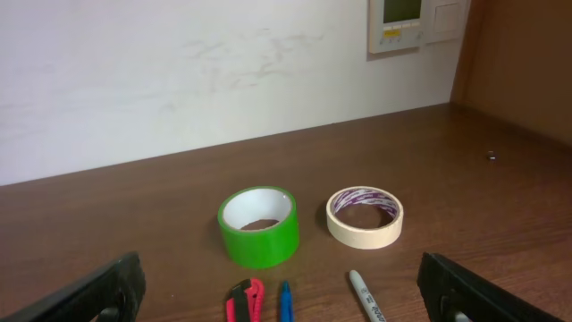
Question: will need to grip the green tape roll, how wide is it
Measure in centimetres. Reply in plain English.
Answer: 8.2 cm

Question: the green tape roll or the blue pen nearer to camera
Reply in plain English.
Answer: The blue pen is closest.

